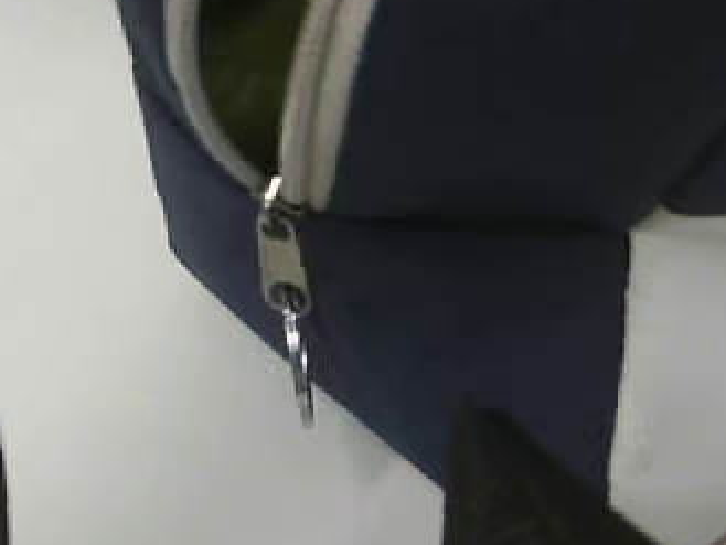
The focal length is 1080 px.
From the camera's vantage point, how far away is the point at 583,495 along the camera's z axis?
10.1 cm

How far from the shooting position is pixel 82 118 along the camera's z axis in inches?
13.46

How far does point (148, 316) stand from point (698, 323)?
138mm

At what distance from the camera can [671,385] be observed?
0.861 ft

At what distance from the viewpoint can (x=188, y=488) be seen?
9.96 inches

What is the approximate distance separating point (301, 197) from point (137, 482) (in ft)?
0.373

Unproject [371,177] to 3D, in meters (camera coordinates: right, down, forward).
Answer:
(0.001, -0.014, 0.163)

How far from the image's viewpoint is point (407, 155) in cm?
15.7

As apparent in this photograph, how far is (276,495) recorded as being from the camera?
25.1 centimetres

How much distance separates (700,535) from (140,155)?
188 mm

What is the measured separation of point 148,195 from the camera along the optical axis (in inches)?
12.42

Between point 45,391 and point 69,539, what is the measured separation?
0.043 m

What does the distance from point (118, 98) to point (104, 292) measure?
8.3 centimetres

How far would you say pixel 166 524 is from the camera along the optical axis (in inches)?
9.76

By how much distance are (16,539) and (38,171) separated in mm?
125

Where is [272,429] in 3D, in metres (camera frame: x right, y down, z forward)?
(-0.022, 0.038, 0.262)

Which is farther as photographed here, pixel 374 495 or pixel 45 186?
pixel 45 186

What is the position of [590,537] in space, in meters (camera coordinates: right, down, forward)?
(0.019, 0.022, 0.093)

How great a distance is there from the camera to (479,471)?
0.106m
